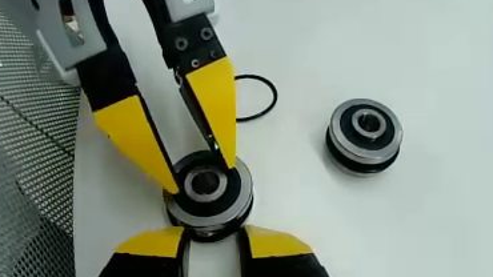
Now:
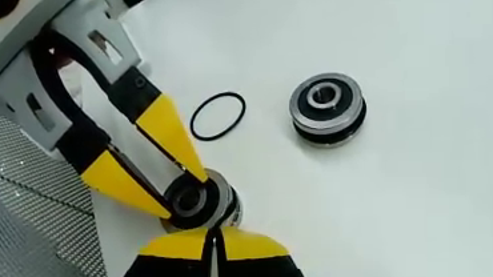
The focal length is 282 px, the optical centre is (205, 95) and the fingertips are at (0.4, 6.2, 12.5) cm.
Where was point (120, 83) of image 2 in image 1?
[182, 25]
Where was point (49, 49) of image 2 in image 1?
out of view
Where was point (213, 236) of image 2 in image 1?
[230, 232]
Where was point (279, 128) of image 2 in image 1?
[307, 136]
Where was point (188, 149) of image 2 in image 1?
[229, 127]
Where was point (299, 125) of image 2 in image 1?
[334, 141]
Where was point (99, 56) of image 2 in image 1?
out of view
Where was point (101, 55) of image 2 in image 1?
out of view
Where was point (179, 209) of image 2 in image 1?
[190, 189]
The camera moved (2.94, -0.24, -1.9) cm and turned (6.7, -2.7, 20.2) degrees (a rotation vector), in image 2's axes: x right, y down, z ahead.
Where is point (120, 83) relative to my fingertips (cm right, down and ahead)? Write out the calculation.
Same point in image 1: (182, 25)
Lens distortion: small
With the camera's turn undone = (182, 25) rotated by (-6.7, 2.7, -20.2) degrees = (179, 68)
Parallax in x = 179 - 120 = 59 px
Pixels from centre = 179 - 205 = -26 px
Depth = (focal length · move right - pixels from centre · move ahead) / parallax = (282 · 2.94 - (-26) · (-1.9)) / 59 = (829.08 - 49.4) / 59 = 779.68 / 59 = 13.2 cm
Right of the camera = (x - centre x) · depth / focal length = (120 - 205) · 13.2 / 282 = -4.0 cm
Down from the camera = (y - centre y) · depth / focal length = (83 - 95) · 13.2 / 282 = -0.6 cm
Offset = (right, down, depth) - fingertips = (-4.0, -0.6, 13.2) - (0.4, 6.2, 12.5) = (-4.4, -6.8, 0.7) cm
Would closing now pinch that exact spot? no
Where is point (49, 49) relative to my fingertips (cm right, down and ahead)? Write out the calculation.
Same point in image 1: out of view, so can't triangulate
Estimated depth ≈ 14.2 cm
Right of the camera ≈ -8.9 cm
Down from the camera ≈ -2.6 cm
Offset = (right, down, depth) - fingertips = (-8.9, -2.6, 14.2) - (0.4, 6.2, 12.5) = (-9.3, -8.8, 1.7) cm
Would closing now pinch that exact spot? no
